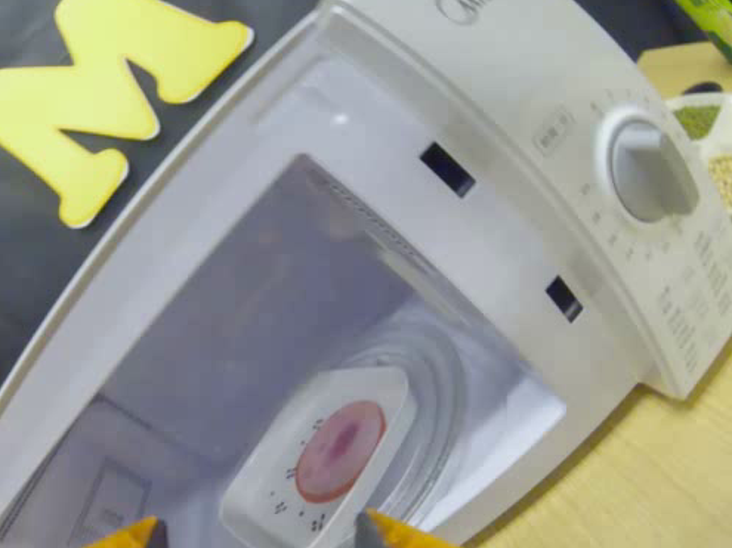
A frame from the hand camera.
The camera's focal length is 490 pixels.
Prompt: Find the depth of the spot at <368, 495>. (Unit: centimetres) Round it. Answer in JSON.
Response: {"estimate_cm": 27}

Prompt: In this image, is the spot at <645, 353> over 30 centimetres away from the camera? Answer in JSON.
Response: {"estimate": false}

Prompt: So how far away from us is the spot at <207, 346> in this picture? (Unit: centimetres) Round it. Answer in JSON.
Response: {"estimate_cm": 51}

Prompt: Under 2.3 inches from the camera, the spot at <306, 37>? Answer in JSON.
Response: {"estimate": false}

